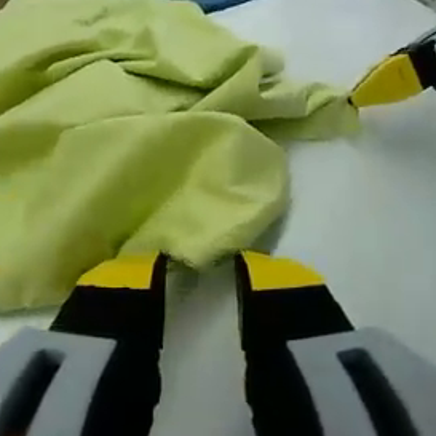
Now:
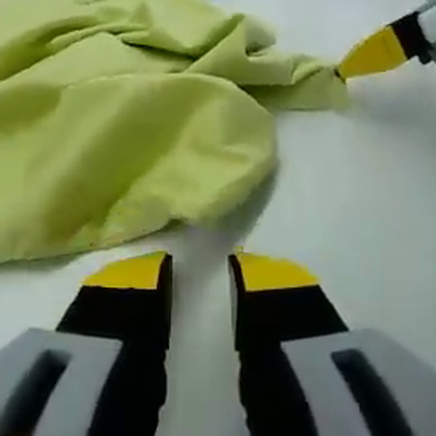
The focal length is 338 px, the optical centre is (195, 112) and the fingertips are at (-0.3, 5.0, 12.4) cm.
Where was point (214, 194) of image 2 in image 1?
[223, 235]
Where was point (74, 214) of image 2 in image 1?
[79, 259]
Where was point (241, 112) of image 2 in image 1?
[251, 149]
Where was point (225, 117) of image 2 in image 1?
[235, 155]
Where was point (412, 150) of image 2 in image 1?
[421, 178]
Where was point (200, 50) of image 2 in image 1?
[210, 83]
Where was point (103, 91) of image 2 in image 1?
[105, 131]
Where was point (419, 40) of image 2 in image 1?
out of view
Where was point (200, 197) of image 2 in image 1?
[208, 238]
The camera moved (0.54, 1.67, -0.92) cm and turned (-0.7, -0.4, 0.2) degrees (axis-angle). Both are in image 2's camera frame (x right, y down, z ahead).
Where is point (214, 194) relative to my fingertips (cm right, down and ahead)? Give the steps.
In image 1: (223, 235)
Lens distortion: too large to triangulate
Depth by eye ≈ 14.5 cm
Right of the camera = (x - centre x) × depth / focal length = (214 - 195) × 14.5 / 338 = 0.8 cm
Down from the camera = (y - centre y) × depth / focal length = (194 - 112) × 14.5 / 338 = 3.5 cm
Offset = (right, down, depth) - fingertips = (0.8, 3.5, 14.5) - (-0.3, 5.0, 12.4) = (1.1, -1.5, 2.1) cm
Would the fingertips close on that exact spot? no
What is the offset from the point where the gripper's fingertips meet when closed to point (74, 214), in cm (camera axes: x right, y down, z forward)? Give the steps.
In image 1: (79, 259)
Lens distortion: too large to triangulate
Depth by eye ≈ 13.2 cm
Right of the camera ≈ -5.2 cm
Down from the camera ≈ 4.3 cm
Offset = (right, down, depth) - fingertips = (-5.2, 4.3, 13.2) - (-0.3, 5.0, 12.4) = (-4.9, -0.7, 0.8) cm
Would the fingertips close on that exact spot? maybe
